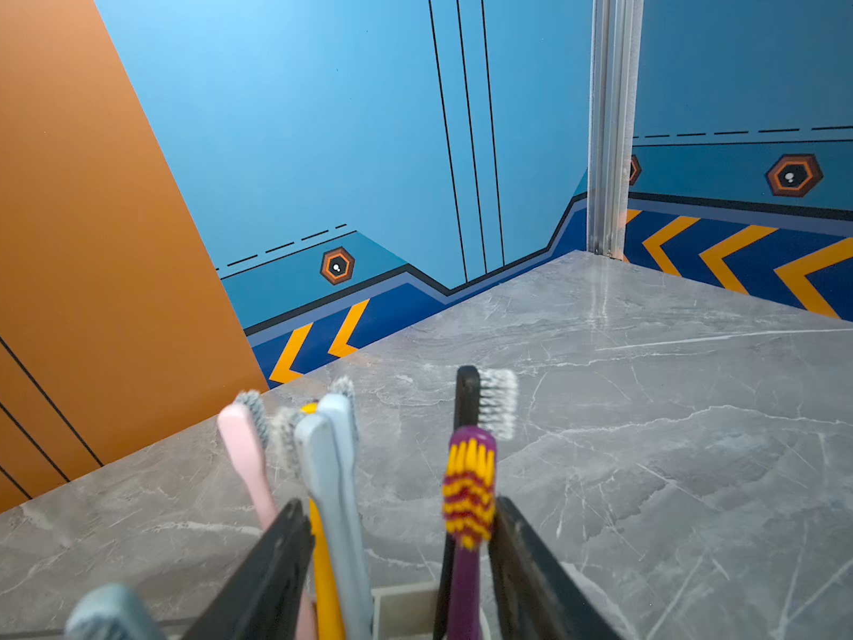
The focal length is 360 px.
Your fingertips get to the toothbrush handle seen at column 462, row 621 if you move the hand 1.5 centimetres right, 1.1 centimetres down and 1.7 centimetres back.
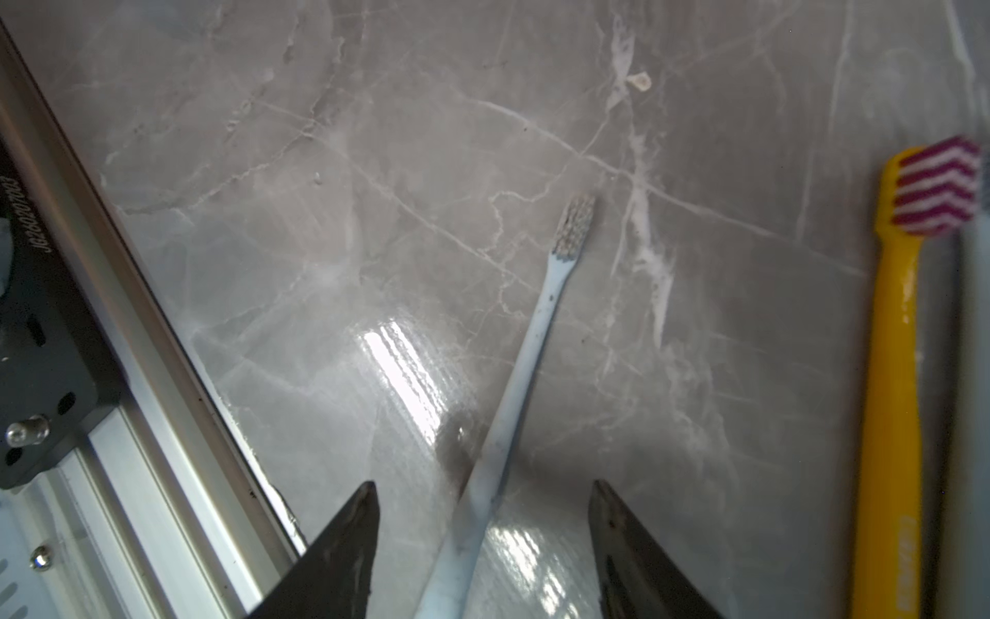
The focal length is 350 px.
Your fingertips get to the pale blue toothbrush seen at column 445, row 594 if you move the hand 1.4 centimetres left, 5.3 centimetres down and 0.4 centimetres forward.
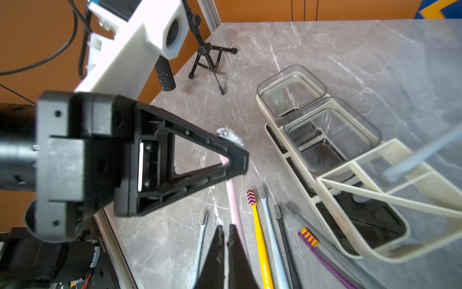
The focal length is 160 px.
Your fingertips get to the black toothbrush seen at column 292, row 270 if you move the hand 8.8 centimetres right, 15.3 centimetres down and 6.0 centimetres forward.
